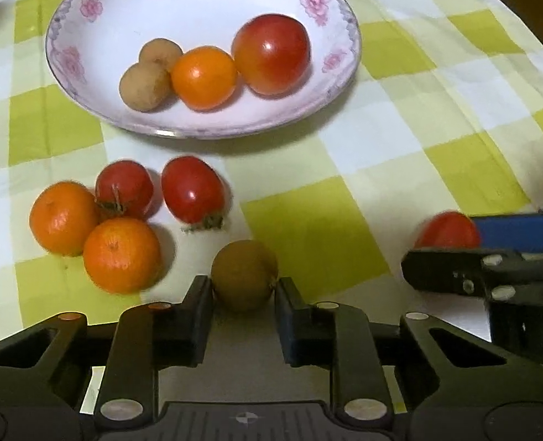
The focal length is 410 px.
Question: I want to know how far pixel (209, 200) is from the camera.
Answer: 175 mm

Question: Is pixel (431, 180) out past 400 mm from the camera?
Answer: no

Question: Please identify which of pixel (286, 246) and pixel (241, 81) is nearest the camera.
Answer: pixel (286, 246)

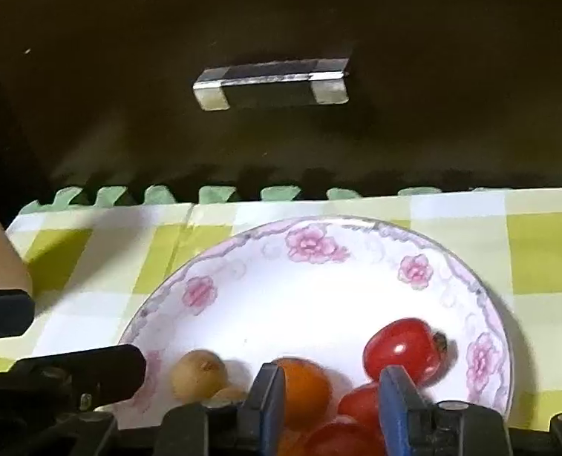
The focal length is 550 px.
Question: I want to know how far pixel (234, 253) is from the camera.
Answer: 295 mm

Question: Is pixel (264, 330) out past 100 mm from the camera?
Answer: yes

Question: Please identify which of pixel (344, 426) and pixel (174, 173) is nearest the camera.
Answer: pixel (344, 426)

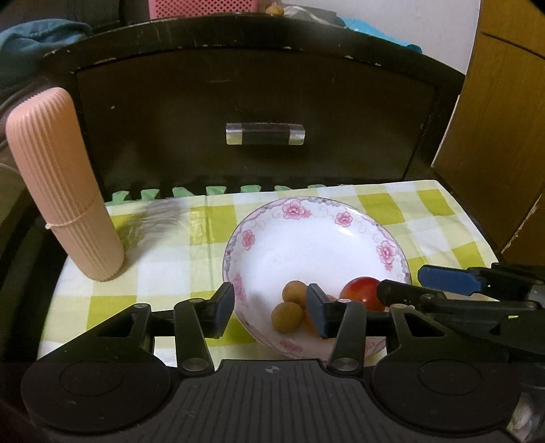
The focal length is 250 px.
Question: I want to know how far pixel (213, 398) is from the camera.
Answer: 48 mm

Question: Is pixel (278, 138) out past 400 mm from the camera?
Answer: no

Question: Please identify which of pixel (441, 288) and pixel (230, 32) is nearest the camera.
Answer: pixel (441, 288)

